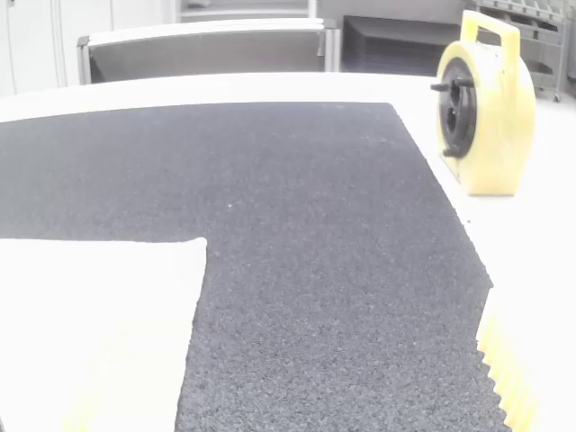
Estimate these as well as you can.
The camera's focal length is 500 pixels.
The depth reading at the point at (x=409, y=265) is 18 inches.
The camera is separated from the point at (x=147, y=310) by 15 inches.
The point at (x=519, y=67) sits 21 inches from the camera.
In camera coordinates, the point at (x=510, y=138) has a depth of 21 inches.
